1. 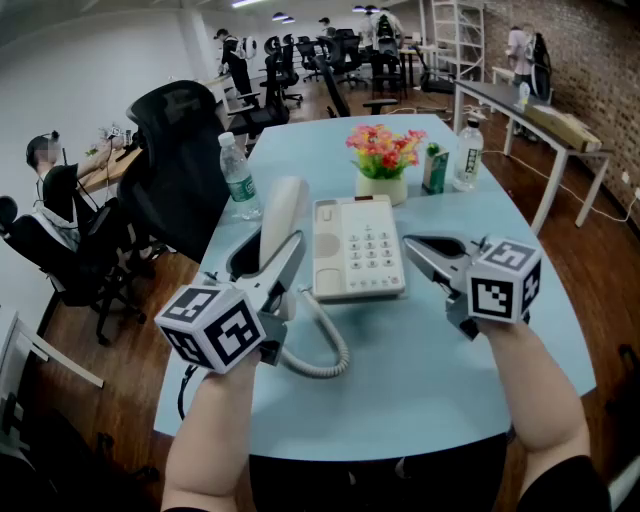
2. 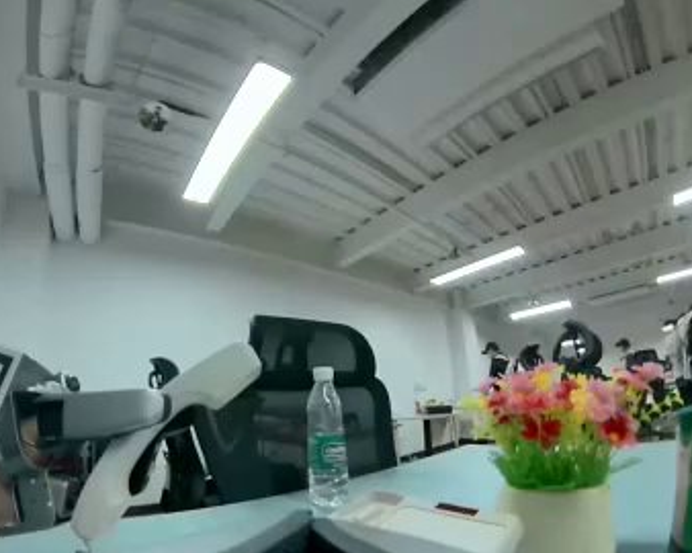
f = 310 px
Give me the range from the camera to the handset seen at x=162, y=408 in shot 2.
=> 0.18m
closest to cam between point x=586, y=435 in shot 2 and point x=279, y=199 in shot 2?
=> Point x=586, y=435 in shot 2
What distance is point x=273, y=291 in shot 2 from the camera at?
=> 3.25m
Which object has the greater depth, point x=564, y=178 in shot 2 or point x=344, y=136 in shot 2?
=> Point x=564, y=178 in shot 2
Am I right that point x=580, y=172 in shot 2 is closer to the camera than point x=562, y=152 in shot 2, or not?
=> No
